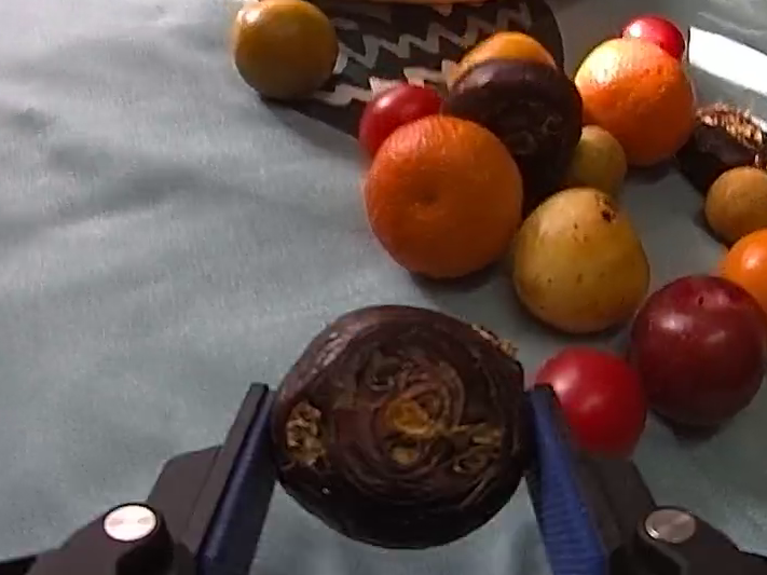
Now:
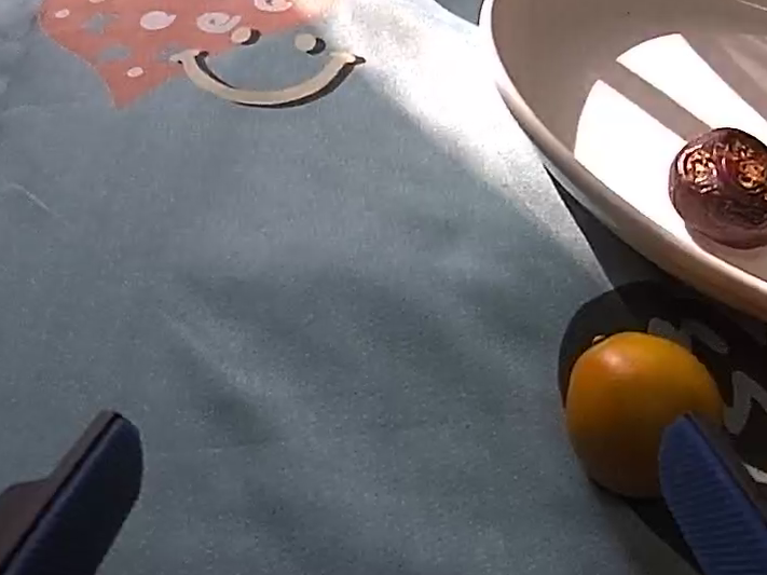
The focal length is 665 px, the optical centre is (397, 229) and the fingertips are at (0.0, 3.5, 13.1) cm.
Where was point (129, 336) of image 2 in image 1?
out of view
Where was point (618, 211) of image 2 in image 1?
out of view
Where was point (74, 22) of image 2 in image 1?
out of view
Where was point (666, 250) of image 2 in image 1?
out of view
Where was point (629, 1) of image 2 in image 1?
out of view
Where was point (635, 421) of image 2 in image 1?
[265, 34]
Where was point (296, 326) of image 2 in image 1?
[64, 71]
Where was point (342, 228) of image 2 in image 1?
[90, 22]
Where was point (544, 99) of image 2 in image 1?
out of view
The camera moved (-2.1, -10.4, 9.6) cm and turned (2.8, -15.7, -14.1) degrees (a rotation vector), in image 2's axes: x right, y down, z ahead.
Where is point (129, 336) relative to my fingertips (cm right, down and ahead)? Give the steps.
In image 1: out of view, so can't triangulate
Depth by eye ≈ 17.9 cm
Right of the camera ≈ -7.7 cm
Down from the camera ≈ 3.1 cm
From the fingertips = (right, down, depth) − fingertips = (-7.7, 3.1, 17.9) − (0.0, 3.5, 13.1) = (-7.7, -0.4, 4.8) cm
If I closed now, would that point be between the fingertips? no
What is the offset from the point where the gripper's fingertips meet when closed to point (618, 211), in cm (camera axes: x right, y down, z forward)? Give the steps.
In image 1: out of view, so can't triangulate
Depth by eye ≈ 17.7 cm
Right of the camera ≈ 6.1 cm
Down from the camera ≈ -0.5 cm
From the fingertips = (right, down, depth) − fingertips = (6.1, -0.5, 17.7) − (0.0, 3.5, 13.1) = (6.1, -4.0, 4.6) cm
If I closed now, would that point be between the fingertips? no
